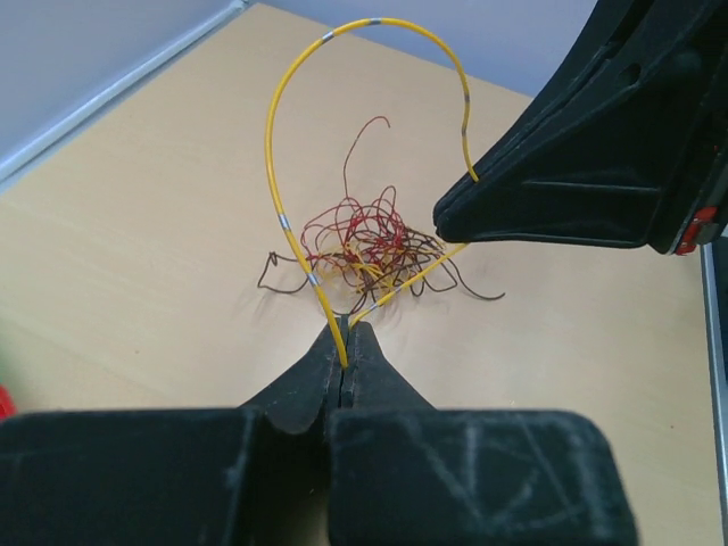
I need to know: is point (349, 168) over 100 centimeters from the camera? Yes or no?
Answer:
no
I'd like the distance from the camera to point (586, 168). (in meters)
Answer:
0.159 meters
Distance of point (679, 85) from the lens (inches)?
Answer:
5.4 inches
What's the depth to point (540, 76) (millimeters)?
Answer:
657 millimeters
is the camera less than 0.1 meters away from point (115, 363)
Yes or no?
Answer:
no
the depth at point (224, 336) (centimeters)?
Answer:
37.8 centimeters
